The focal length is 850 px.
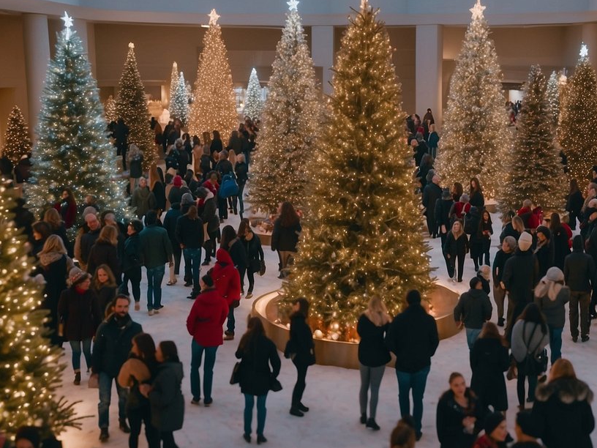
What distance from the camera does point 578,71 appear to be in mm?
21954

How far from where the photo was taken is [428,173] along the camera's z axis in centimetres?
1733

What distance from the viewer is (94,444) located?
338 inches

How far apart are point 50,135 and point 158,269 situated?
217 inches

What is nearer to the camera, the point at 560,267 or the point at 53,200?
the point at 560,267

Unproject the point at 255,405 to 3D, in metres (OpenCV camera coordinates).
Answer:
(-0.48, 2.03, 9.51)

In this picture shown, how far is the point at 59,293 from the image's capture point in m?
10.4

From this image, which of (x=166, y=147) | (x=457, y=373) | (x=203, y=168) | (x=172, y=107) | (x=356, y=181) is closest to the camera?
(x=457, y=373)

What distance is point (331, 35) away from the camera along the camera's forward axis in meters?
33.8

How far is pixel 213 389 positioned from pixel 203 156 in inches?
465

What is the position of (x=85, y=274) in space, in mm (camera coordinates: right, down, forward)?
(-2302, 554, 9394)

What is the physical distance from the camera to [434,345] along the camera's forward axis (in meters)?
8.35

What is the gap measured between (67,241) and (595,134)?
14470 mm

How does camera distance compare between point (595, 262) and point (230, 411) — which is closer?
point (230, 411)

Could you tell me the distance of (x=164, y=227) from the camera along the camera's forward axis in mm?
14081

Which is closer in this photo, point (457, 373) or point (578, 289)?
point (457, 373)

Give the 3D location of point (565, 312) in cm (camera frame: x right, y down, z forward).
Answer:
(313, 104, 976)

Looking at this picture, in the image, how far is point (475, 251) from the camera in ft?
46.0

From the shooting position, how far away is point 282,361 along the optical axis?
1094 centimetres

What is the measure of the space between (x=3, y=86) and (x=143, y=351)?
26.5 m

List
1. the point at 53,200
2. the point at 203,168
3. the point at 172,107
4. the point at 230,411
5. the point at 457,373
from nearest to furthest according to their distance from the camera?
the point at 457,373
the point at 230,411
the point at 53,200
the point at 203,168
the point at 172,107

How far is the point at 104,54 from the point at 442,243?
92.9 feet

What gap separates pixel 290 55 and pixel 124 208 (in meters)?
5.56
